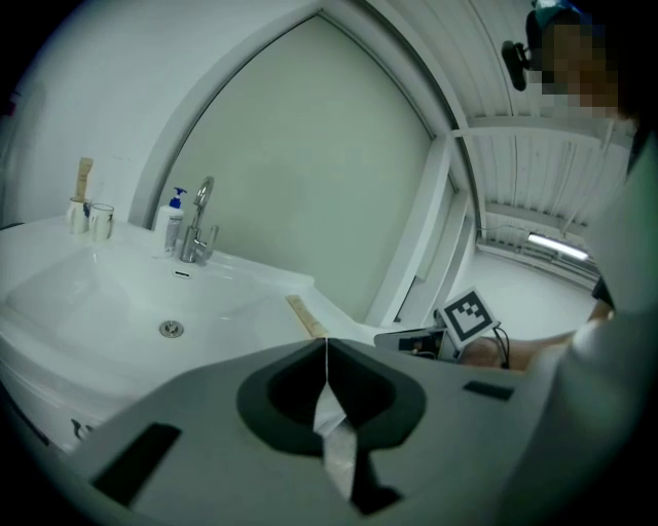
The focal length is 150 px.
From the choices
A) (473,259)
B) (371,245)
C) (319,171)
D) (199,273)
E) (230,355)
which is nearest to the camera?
(230,355)

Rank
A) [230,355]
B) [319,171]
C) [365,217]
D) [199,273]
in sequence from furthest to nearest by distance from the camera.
[365,217] > [319,171] > [199,273] > [230,355]

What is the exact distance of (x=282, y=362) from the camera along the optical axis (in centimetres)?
7.0

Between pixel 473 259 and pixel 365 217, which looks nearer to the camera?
pixel 365 217

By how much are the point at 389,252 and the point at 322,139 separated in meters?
0.963

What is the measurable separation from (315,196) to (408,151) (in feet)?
3.247

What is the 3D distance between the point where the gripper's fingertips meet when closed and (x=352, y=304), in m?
1.125

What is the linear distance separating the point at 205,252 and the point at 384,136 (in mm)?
1232

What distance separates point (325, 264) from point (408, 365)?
2.835 ft

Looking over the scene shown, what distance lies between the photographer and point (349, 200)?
0.879 meters

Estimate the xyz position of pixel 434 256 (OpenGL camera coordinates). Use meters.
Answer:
(1.431, 0.096, -1.874)

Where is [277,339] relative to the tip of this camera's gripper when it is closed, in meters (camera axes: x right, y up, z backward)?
(-0.146, -0.150, -0.268)

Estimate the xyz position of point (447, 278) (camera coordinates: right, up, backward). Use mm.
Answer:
(2065, -271, -2314)

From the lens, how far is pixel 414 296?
196.3 centimetres

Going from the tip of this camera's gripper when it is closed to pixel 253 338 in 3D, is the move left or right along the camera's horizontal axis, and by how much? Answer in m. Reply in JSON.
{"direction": "left", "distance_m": 0.224}

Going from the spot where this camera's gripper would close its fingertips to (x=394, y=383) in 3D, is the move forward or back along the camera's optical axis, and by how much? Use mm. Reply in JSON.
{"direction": "back", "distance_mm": 58}

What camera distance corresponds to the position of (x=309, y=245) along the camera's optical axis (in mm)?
828

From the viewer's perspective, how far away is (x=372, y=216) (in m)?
1.023

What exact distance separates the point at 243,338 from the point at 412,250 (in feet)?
4.235

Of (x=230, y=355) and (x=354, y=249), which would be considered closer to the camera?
(x=230, y=355)

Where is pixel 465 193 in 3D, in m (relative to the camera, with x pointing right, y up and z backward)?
(1.956, 1.006, -1.694)

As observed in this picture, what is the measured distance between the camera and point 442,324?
18.0 centimetres

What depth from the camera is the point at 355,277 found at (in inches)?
43.81

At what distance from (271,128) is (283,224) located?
0.448 m

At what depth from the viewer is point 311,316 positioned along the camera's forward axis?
433 mm

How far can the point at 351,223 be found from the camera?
0.940 metres

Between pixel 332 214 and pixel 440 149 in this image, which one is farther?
pixel 440 149
